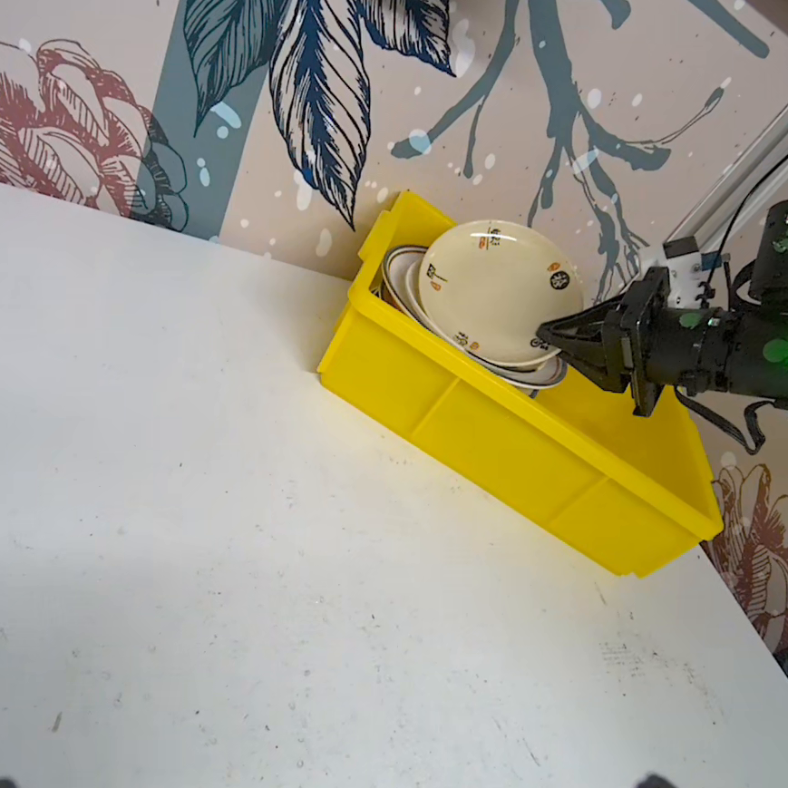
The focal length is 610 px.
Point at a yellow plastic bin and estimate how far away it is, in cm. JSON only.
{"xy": [602, 473], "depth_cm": 50.4}
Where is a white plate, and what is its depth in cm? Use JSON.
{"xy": [500, 280], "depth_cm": 59.5}
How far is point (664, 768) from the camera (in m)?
0.45
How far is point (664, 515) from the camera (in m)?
0.51
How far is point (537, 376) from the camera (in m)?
0.55
